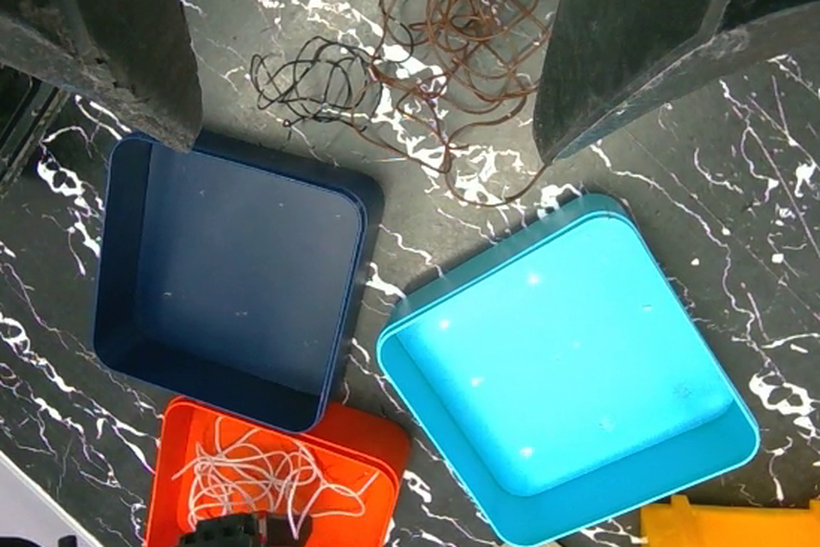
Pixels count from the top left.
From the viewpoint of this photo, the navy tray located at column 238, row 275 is 501 millimeters away.
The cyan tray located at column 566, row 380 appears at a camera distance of 461 millimeters.
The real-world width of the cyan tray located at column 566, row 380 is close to 192 millimeters.
